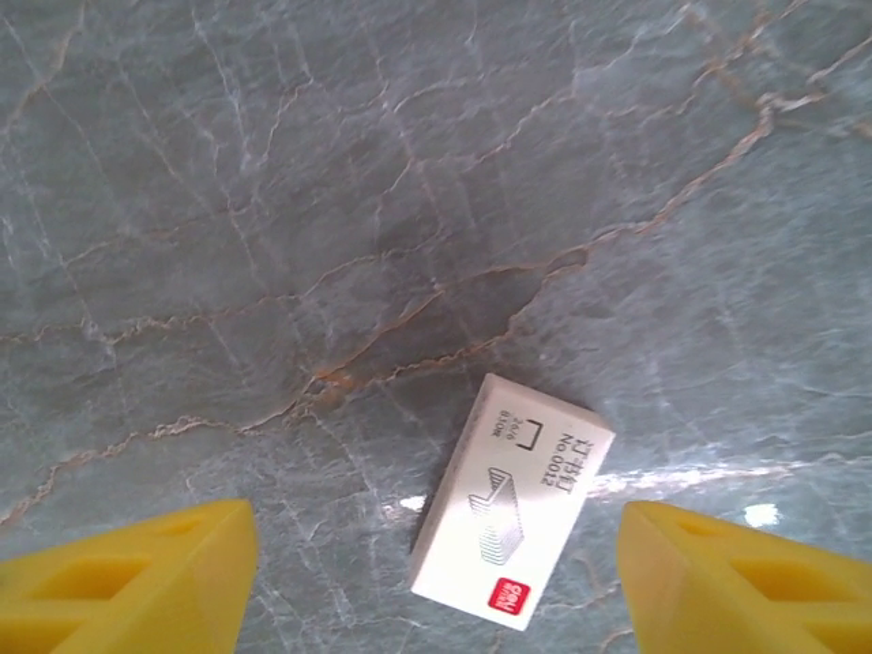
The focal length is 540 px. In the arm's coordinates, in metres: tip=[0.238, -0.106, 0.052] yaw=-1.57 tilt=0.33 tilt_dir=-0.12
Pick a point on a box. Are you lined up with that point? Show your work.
Box: at (532, 450)
Going straight down, the gripper lands at: (430, 442)
Offset right in the picture ≈ 0.023 m
Offset up in the picture ≈ 0.003 m
Picture right, in the arm's axes = (cos(yaw), sin(yaw)) = (cos(-1.57), sin(-1.57)) = (0.001, -1.000)
Picture up, in the arm's axes = (-sin(yaw), cos(yaw)) = (1.000, 0.001)
Move = offset right * picture right + offset up * picture up = 0.023 * (0.001, -1.000) + 0.003 * (1.000, 0.001) = (0.003, -0.023) m
Goal = tip + move = (0.238, -0.106) + (0.003, -0.023) = (0.241, -0.129) m
Distance to move = sqrt(0.003^2 + (-0.023)^2) = 0.023 m
Lined up (within 0.02 m)? 0.023 >= 0.02, so no
